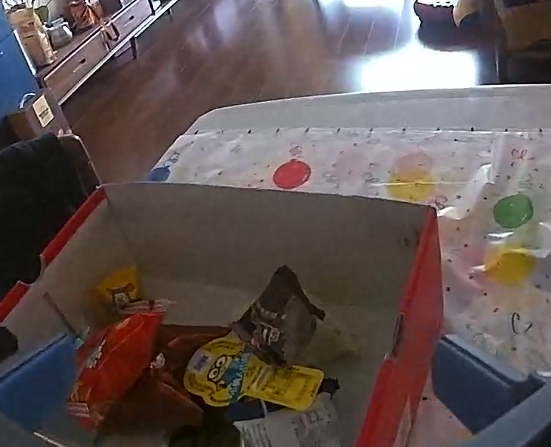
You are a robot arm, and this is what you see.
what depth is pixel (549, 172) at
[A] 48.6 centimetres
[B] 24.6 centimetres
A
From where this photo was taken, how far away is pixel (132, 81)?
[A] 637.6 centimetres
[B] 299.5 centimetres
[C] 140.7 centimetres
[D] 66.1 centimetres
B
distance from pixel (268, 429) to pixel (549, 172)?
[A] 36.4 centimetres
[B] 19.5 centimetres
A
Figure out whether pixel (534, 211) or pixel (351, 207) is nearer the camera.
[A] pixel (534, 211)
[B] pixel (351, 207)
B
